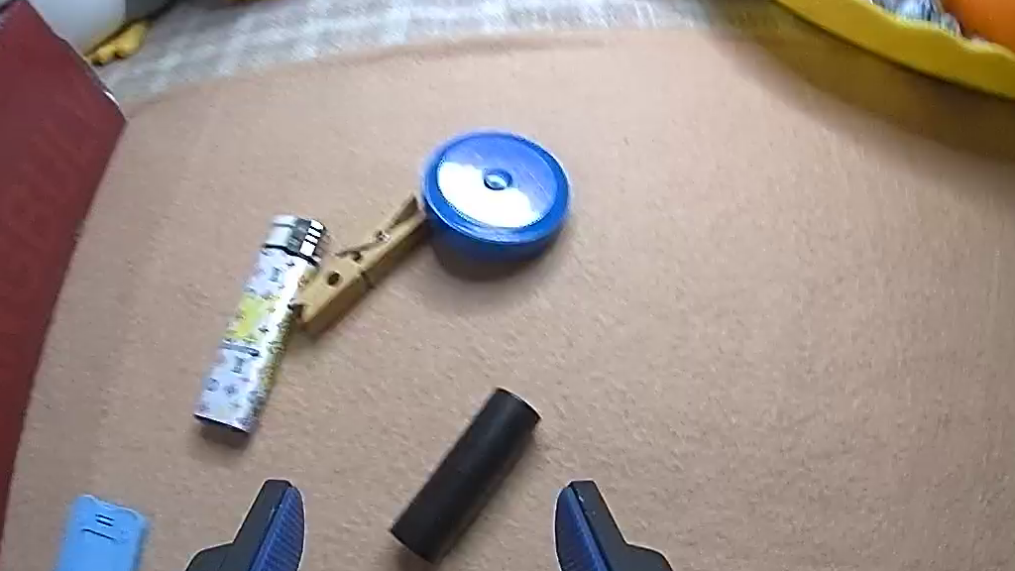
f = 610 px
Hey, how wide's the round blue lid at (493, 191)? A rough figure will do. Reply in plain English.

In reality, the round blue lid at (493, 191) is 5 centimeters wide.

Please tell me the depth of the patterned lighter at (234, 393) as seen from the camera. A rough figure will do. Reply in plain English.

The patterned lighter at (234, 393) is at a depth of 20 centimeters.

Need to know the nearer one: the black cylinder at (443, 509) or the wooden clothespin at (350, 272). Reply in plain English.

Of the black cylinder at (443, 509) and the wooden clothespin at (350, 272), the lower depth value goes to the black cylinder.

